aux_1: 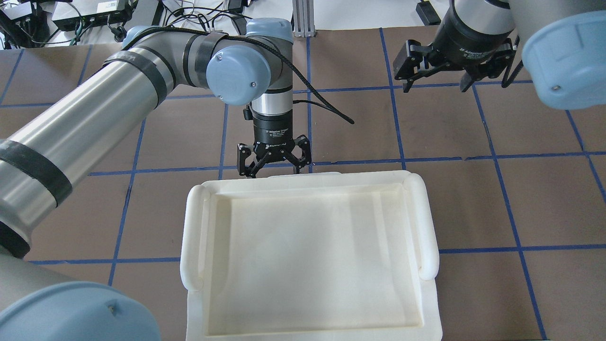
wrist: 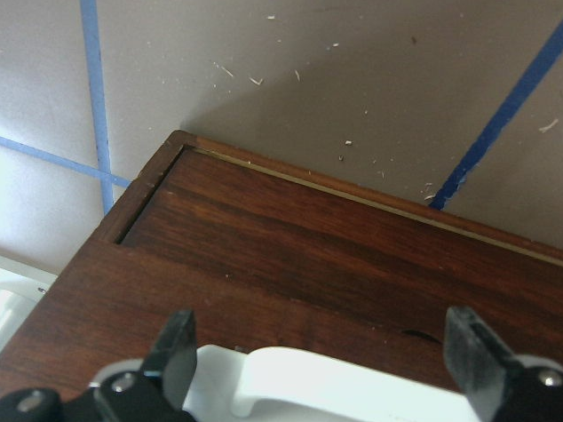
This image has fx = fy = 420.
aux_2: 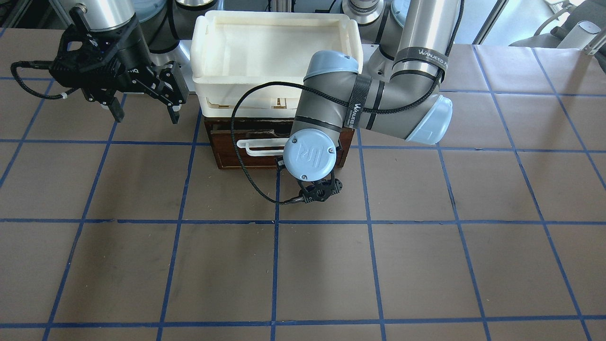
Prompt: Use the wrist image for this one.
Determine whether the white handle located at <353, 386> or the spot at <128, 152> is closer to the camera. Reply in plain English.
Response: The nearer one is the white handle located at <353, 386>.

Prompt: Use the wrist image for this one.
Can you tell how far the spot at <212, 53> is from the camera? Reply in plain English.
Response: That's 0.240 metres.

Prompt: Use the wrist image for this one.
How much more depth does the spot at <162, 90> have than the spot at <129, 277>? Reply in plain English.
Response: 0.070 metres behind.

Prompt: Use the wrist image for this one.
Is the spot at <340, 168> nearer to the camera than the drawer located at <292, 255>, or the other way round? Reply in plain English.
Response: Pretty sure it's the drawer located at <292, 255>.

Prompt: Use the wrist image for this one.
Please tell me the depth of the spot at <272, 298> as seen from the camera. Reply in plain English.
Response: The depth is 0.198 metres.

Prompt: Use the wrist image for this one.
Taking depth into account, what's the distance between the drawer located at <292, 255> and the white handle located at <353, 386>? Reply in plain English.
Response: approx 0.082 metres

